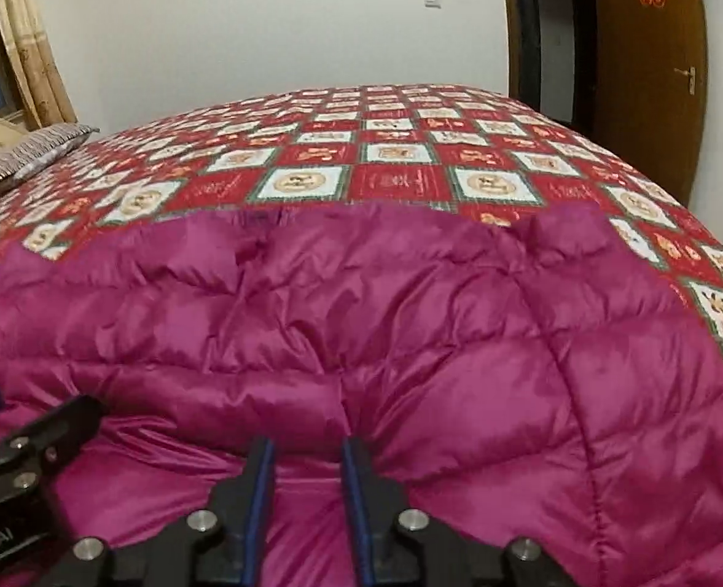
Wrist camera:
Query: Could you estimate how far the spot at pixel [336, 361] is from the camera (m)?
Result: 0.129 m, roughly.
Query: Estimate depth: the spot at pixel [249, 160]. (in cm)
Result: 43.7 cm.
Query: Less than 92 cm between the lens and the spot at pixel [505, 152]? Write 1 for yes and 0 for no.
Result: 1
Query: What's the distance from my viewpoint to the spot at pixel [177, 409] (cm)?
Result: It's 11.5 cm away.
